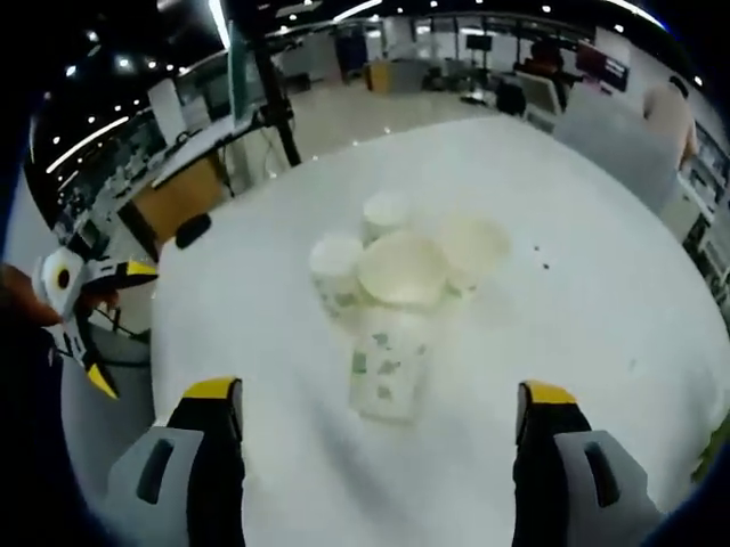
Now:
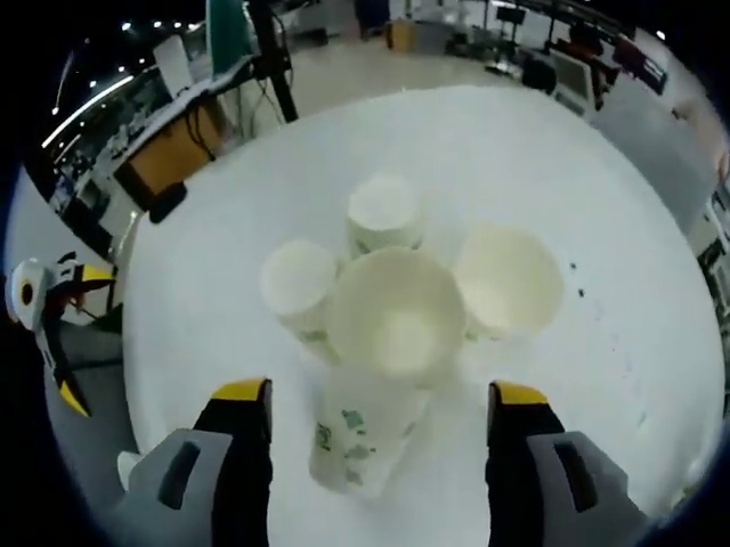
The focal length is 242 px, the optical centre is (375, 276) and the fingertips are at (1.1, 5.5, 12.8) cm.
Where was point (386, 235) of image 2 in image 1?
[390, 227]
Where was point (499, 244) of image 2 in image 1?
[463, 224]
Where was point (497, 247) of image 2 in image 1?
[462, 226]
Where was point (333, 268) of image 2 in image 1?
[360, 247]
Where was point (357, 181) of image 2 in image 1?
[364, 199]
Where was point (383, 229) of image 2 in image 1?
[388, 225]
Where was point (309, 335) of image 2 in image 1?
[344, 299]
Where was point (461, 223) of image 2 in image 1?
[443, 219]
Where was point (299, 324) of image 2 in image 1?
[339, 286]
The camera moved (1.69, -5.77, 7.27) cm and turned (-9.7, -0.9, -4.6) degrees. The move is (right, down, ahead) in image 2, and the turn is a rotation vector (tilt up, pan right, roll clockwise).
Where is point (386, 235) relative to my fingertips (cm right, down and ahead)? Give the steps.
In image 1: (390, 227)
Lens distortion: small
Without the rotation = (390, 227) rotated by (9.7, 0.9, 4.6) degrees = (400, 184)
Shift in y = 184 - 235 = -51 px
Pixels from centre = 184 - 276 = -92 px
Depth = (focal length * move down - pixels from centre * move ahead) / shift = (242 * (-5.77) - (-92) * 7.27) / (-51) = (-1396.34 - (-668.84)) / (-51) = -727.5 / (-51) = 14.3 cm
Right of the camera = (x - centre x) * depth / focal length = (386 - 375) * 14.3 / 242 = 0.7 cm
Down from the camera = (y - centre y) * depth / focal length = (235 - 276) * 14.3 / 242 = -2.4 cm
Offset = (right, down, depth) - fingertips = (0.7, -2.4, 14.3) - (1.1, 5.5, 12.8) = (-0.4, -7.9, 1.5) cm
If I closed now, would that point be between the fingertips? no
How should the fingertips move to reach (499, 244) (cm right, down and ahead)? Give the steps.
In image 1: (463, 224)
Lens distortion: small
Without the rotation = (463, 224) rotated by (9.7, 0.9, 4.6) degrees = (478, 187)
Shift in y = 187 - 244 = -57 px
Pixels from centre = 187 - 276 = -89 px
Depth = (focal length * move down - pixels from centre * move ahead) / shift = (242 * (-5.77) - (-89) * 7.27) / (-57) = (-1396.34 - (-647.03)) / (-57) = -749.31 / (-57) = 13.1 cm
Right of the camera ~ 7.3 cm
Down from the camera ~ -1.9 cm
Offset = (right, down, depth) - fingertips = (7.3, -1.9, 13.1) - (1.1, 5.5, 12.8) = (6.2, -7.4, 0.3) cm
If I closed now, would that point be between the fingertips? no
